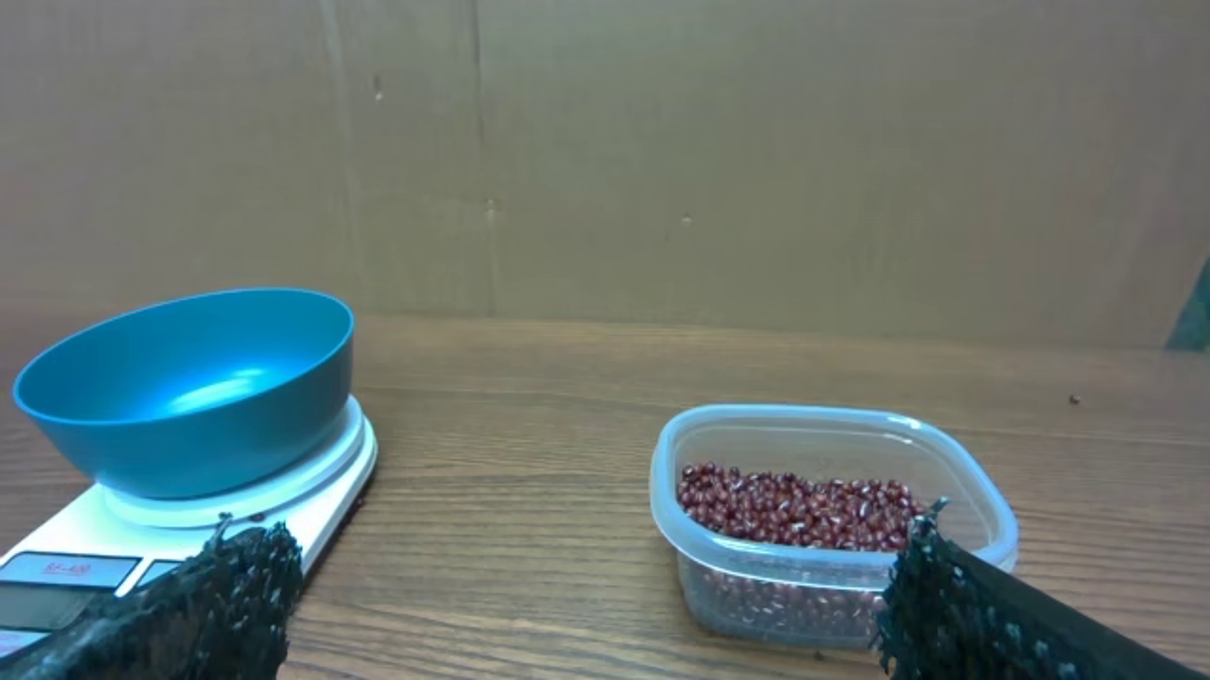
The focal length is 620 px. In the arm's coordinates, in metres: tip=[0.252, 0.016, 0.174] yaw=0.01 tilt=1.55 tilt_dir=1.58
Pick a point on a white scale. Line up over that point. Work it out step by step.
White scale: at (120, 537)
Going straight down, the gripper lands: below the picture
Error right in the picture: about -0.252 m
Error up in the picture: about 0.171 m
Picture right, in the arm's axes = (cos(yaw), sin(yaw)) = (cos(0.01), sin(0.01)) = (1.000, 0.010)
Picture up, in the arm's axes = (-sin(yaw), cos(yaw)) = (-0.010, 1.000)
Move = error right * picture right + error up * picture up = -0.252 * (1.000, 0.010) + 0.171 * (-0.010, 1.000) = (-0.254, 0.168) m
Goal = tip + move = (0.252, 0.016) + (-0.254, 0.168) = (-0.002, 0.184) m
Length of the move = sqrt((-0.254)^2 + 0.168^2) = 0.305 m
Lined up before the move (within 0.02 m)? 0.305 >= 0.02, so no
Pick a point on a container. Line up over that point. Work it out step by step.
Container: at (779, 594)
Going straight down, the gripper lands: below the picture
Error right in the picture: about 0.077 m
Error up in the picture: about 0.117 m
Picture right, in the arm's axes = (cos(yaw), sin(yaw)) = (cos(0.01), sin(0.01)) = (1.000, 0.010)
Picture up, in the arm's axes = (-sin(yaw), cos(yaw)) = (-0.010, 1.000)
Move = error right * picture right + error up * picture up = 0.077 * (1.000, 0.010) + 0.117 * (-0.010, 1.000) = (0.076, 0.118) m
Goal = tip + move = (0.252, 0.016) + (0.076, 0.118) = (0.328, 0.134) m
Length of the move = sqrt(0.076^2 + 0.118^2) = 0.140 m
Lined up before the move (within 0.02 m)? 0.140 >= 0.02, so no
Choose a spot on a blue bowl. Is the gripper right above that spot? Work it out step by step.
Blue bowl: at (186, 395)
Going straight down, the gripper lands: below the picture
Error right in the picture: about -0.274 m
Error up in the picture: about 0.275 m
Picture right, in the arm's axes = (cos(yaw), sin(yaw)) = (cos(0.01), sin(0.01)) = (1.000, 0.010)
Picture up, in the arm's axes = (-sin(yaw), cos(yaw)) = (-0.010, 1.000)
Move = error right * picture right + error up * picture up = -0.274 * (1.000, 0.010) + 0.275 * (-0.010, 1.000) = (-0.277, 0.272) m
Goal = tip + move = (0.252, 0.016) + (-0.277, 0.272) = (-0.025, 0.288) m
Length of the move = sqrt((-0.277)^2 + 0.272^2) = 0.388 m
Lined up (within 0.02 m)? 0.388 >= 0.02, so no
